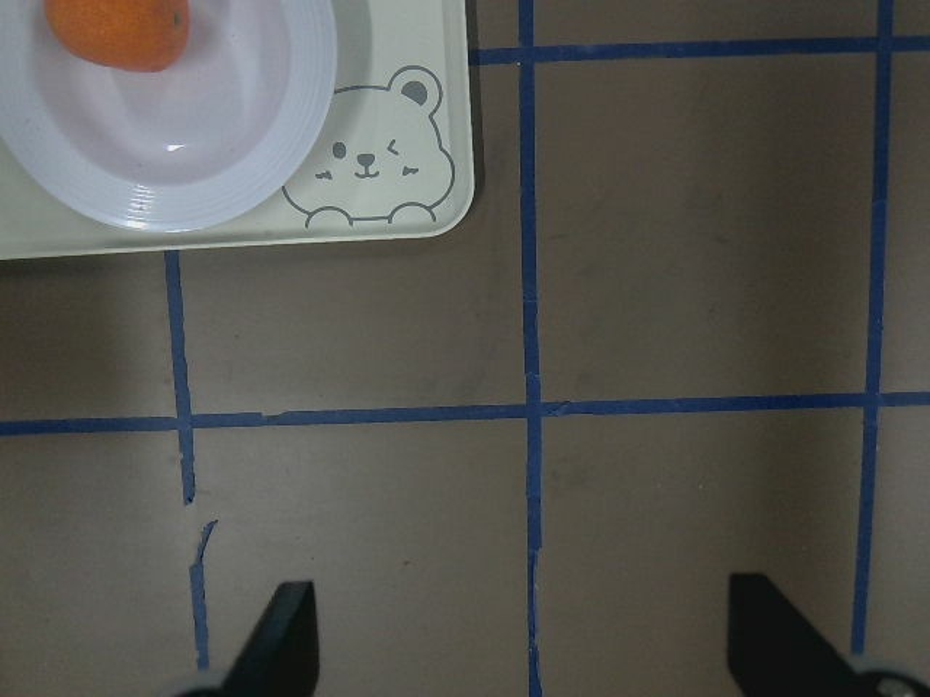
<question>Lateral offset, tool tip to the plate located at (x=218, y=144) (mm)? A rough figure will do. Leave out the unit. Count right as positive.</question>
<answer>-179</answer>
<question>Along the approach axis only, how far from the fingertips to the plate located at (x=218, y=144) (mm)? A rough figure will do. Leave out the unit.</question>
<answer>303</answer>
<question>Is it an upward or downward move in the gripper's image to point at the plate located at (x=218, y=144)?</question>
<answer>up</answer>
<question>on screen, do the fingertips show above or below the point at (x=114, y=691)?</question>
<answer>above</answer>
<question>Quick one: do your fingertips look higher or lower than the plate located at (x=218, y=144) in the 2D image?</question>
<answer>lower</answer>
